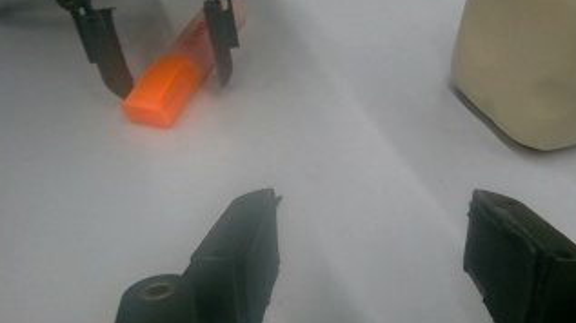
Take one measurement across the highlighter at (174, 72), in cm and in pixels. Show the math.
Real size ≈ 2.4 cm
Endpoints: (158, 60), (196, 88)
Size in pixels = sqrt((196 - 158)^2 + (88 - 60)^2) = 47 px
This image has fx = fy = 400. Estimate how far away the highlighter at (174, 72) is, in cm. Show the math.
Depth = focal length * real size / size in pixels = 400 * 2.4 / 47 = 20.4 cm
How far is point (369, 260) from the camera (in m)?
0.155
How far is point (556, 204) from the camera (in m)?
0.176
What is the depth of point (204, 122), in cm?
20.1
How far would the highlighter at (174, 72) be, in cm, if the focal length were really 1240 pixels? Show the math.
Depth = focal length * real size / size in pixels = 1240 * 2.4 / 47 = 63.3 cm
